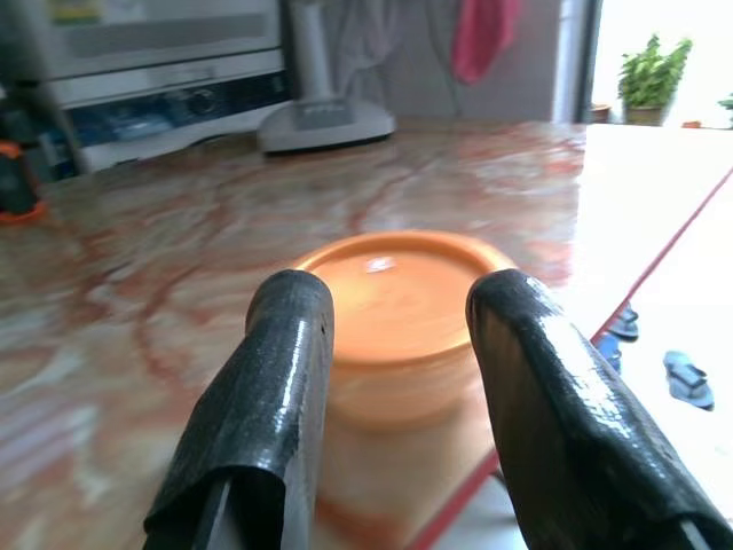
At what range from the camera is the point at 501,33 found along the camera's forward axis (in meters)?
0.835

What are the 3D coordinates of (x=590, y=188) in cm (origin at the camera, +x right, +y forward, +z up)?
(22.1, 46.8, 8.8)

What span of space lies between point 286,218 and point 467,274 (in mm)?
284

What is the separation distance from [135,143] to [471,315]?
3.342 ft

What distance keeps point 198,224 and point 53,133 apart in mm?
639

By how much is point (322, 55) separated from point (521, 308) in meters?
0.828

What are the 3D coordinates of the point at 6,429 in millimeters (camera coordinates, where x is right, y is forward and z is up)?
(-202, 253, -85)

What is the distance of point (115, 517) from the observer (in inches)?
7.79

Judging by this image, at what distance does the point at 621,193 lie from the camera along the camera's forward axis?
45.0 cm

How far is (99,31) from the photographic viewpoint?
2.824ft

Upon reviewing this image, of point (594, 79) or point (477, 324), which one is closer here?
point (477, 324)

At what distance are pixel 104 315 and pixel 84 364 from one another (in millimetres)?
60

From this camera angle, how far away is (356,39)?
996 mm

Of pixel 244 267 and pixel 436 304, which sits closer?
pixel 436 304

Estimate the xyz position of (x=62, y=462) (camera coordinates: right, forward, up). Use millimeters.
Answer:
(-154, 228, -93)

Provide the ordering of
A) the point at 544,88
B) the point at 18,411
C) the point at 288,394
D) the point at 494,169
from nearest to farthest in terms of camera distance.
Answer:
the point at 288,394
the point at 18,411
the point at 494,169
the point at 544,88

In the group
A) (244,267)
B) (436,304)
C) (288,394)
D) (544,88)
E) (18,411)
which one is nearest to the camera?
(288,394)

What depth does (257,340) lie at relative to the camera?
7.1cm

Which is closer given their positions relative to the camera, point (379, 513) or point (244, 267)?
point (379, 513)

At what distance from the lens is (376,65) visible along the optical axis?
3.428 feet

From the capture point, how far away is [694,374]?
1.190 m

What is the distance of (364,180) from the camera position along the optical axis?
567 millimetres

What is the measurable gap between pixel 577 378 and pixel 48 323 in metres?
0.395
